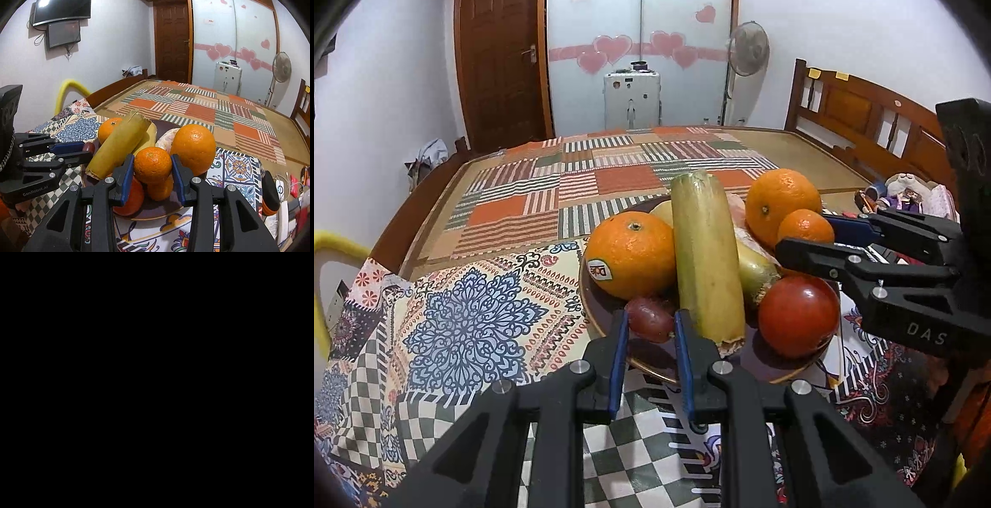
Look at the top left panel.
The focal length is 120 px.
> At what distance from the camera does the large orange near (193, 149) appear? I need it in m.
Roughly 0.118 m from the viewpoint.
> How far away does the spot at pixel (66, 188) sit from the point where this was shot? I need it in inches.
5.7 in from the camera.
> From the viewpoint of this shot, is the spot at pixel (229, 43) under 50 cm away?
no
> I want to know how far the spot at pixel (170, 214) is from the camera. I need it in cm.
About 10.2 cm.
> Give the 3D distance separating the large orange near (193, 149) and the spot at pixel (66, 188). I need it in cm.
Around 20.1 cm.
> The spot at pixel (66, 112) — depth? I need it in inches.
I'd say 22.2 in.
